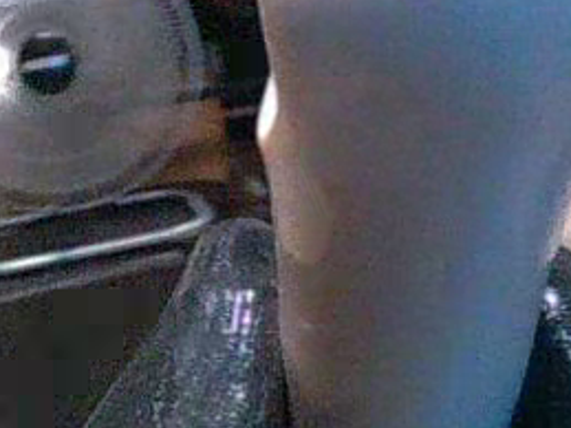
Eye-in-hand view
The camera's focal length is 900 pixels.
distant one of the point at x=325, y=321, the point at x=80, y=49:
The point at x=80, y=49
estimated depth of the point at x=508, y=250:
57 millimetres
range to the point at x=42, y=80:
1251 millimetres
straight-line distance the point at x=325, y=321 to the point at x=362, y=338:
3 millimetres
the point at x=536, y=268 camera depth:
59 millimetres
